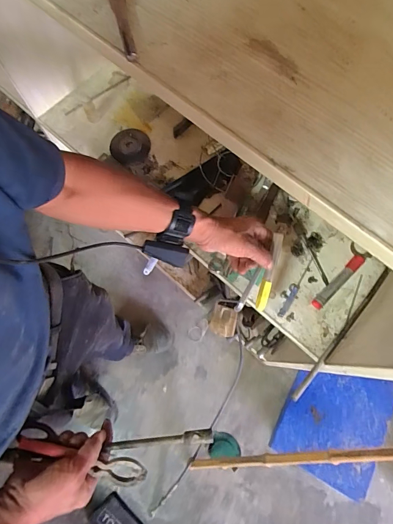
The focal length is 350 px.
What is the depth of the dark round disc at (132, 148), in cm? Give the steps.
Opposite edges: (109, 147), (151, 147)
Actual span across the view ~ 9.5 cm
Span in the image = 151 - 109 = 42 px
Distance = focal length * actual span / span in the image = 350 * 9.5 / 42 = 79.2 cm
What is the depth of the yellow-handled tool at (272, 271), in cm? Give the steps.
Opposite edges: (281, 233), (259, 312)
Actual span across the view ~ 13.8 cm
Span in the image = sqrt((281 - 259)**2 + (312 - 233)**2) = 82 px
Distance = focal length * actual span / span in the image = 350 * 13.8 / 82 = 58.9 cm
